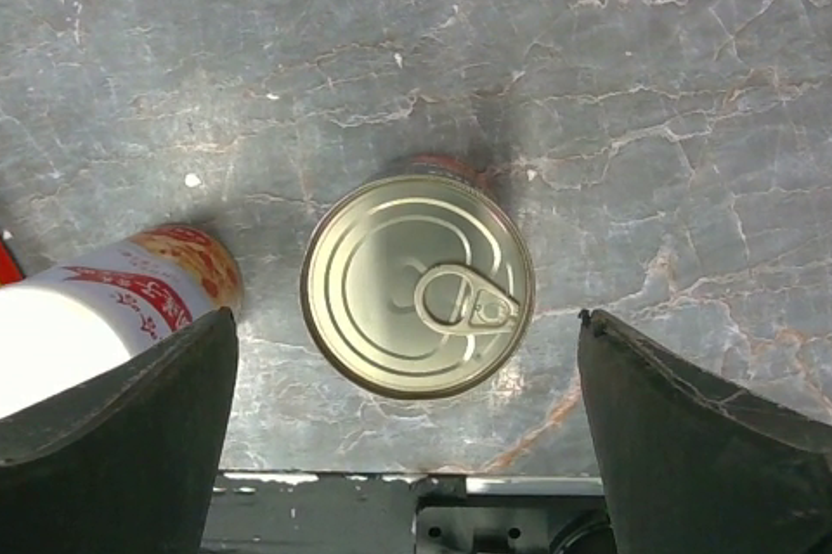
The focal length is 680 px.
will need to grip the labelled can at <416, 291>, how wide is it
7.3 centimeters
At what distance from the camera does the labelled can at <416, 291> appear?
21.5 centimeters
